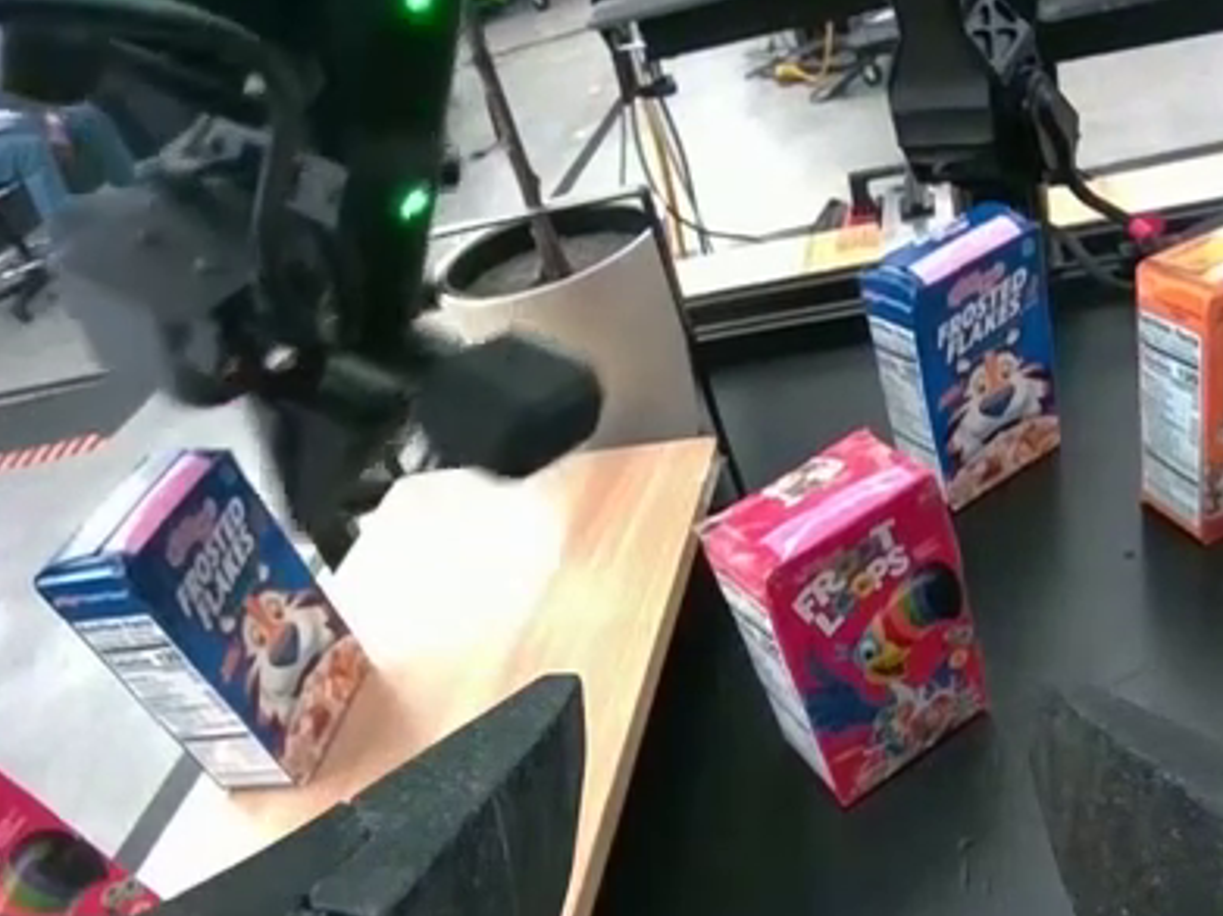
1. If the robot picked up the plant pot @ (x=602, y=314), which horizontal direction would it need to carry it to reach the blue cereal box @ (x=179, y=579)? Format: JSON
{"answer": "left"}
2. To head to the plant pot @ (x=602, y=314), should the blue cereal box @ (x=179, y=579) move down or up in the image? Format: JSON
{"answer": "up"}
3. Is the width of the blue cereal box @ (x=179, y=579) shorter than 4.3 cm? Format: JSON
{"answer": false}
